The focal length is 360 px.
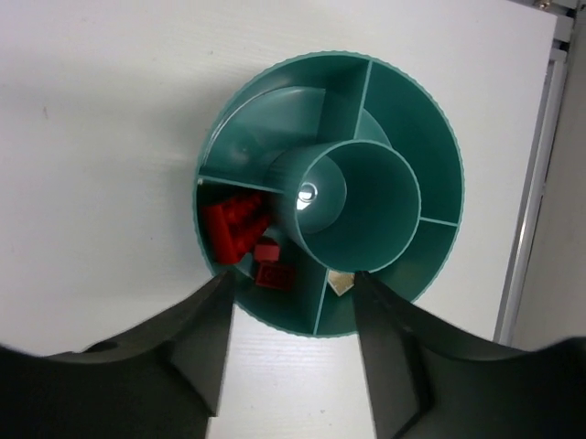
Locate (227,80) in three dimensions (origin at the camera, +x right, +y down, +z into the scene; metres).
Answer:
(-0.050, -0.100, 0.249)

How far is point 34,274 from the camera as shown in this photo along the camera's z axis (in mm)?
239

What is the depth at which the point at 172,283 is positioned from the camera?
26.3 cm

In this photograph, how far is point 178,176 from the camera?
25.2 cm

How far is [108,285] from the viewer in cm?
25.2

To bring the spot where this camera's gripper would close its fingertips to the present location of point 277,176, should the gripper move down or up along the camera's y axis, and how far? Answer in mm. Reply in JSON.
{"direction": "up", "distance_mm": 48}

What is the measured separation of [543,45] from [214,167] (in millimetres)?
302

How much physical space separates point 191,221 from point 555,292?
0.36m

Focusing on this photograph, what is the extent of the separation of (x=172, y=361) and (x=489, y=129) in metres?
0.32

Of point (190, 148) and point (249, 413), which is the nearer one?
point (190, 148)

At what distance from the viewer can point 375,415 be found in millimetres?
111

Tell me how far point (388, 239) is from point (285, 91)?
121mm

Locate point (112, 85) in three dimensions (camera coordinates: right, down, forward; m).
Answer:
(-0.122, -0.090, 0.232)

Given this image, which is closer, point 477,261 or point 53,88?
point 53,88

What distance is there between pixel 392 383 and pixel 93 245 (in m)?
0.23

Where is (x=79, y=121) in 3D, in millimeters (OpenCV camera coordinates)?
(-143, -67, 231)

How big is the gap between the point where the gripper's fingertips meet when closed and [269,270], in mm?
95

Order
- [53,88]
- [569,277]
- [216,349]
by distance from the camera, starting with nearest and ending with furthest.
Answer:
[216,349], [53,88], [569,277]

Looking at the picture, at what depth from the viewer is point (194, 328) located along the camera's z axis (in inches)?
3.54

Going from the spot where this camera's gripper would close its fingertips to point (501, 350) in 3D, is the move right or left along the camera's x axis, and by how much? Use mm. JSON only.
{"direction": "right", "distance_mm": 40}

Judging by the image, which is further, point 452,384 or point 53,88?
point 53,88

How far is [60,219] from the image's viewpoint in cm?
23.8

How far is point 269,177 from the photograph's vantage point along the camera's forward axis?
220 mm

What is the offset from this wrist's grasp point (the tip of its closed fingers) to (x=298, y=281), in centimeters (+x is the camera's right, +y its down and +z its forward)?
(0.2, 1.6, 8.8)

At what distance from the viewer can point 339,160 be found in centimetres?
23.8

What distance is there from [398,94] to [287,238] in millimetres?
117

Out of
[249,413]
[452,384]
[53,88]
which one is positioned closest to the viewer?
[452,384]
